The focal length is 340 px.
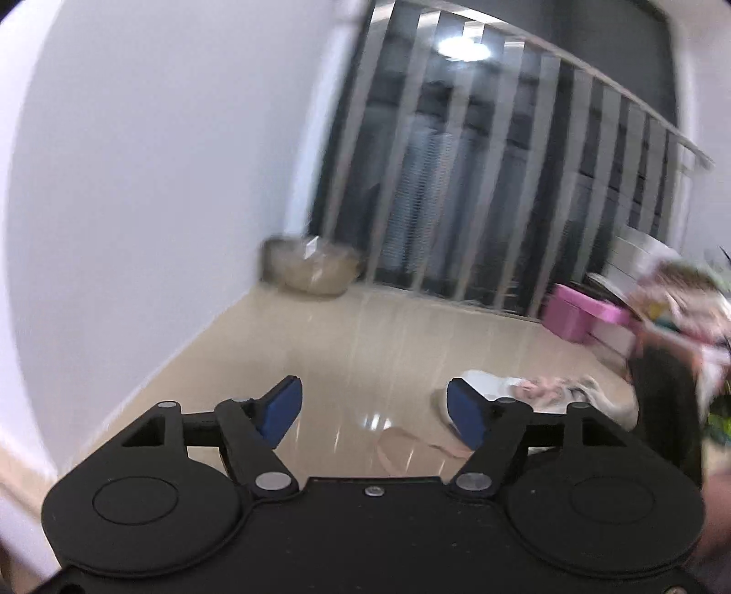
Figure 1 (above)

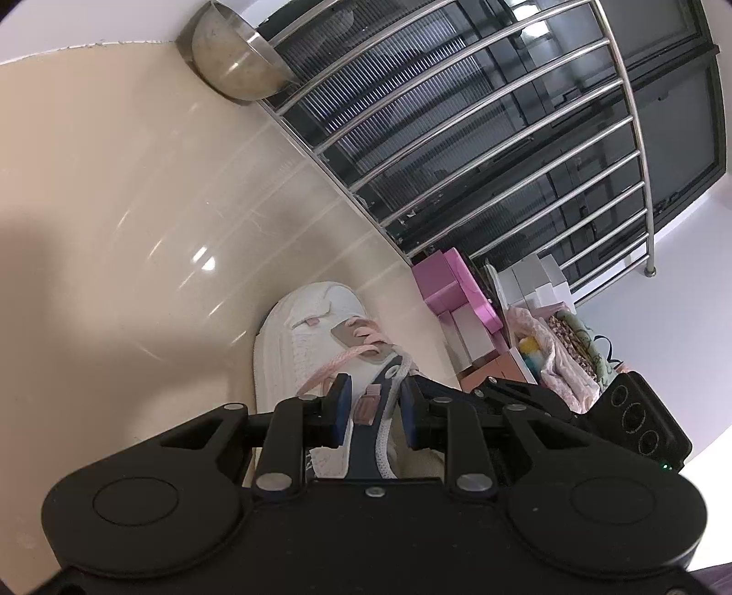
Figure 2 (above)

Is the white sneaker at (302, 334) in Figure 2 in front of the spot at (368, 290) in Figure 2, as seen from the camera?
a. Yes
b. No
a. Yes

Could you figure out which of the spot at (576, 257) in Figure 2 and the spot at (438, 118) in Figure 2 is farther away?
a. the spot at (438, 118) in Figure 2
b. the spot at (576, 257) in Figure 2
b. the spot at (576, 257) in Figure 2

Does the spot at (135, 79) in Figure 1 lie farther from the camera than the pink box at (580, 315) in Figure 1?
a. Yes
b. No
b. No

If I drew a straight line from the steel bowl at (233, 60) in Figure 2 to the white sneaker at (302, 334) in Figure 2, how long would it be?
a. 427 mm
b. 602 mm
a. 427 mm

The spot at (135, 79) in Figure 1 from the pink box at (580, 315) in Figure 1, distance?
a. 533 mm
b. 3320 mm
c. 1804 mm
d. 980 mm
d. 980 mm

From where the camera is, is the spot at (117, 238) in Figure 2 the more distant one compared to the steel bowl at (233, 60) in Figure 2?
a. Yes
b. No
b. No

